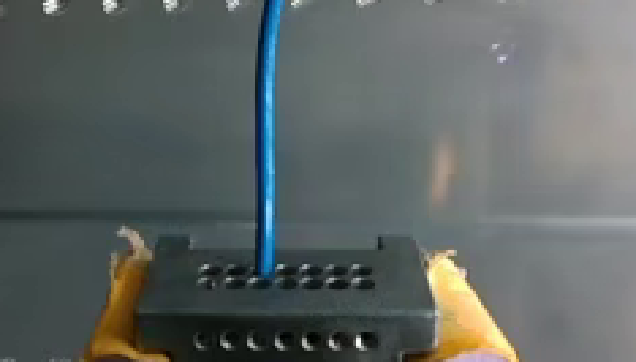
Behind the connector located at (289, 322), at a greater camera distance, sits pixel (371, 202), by fifteen centimetres.
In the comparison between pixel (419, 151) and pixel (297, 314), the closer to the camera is pixel (297, 314).
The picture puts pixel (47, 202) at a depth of twenty-seven centimetres.
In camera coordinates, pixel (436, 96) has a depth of twenty-five centimetres.
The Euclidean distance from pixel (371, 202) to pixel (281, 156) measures three centimetres.
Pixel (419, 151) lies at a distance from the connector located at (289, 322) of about fifteen centimetres.
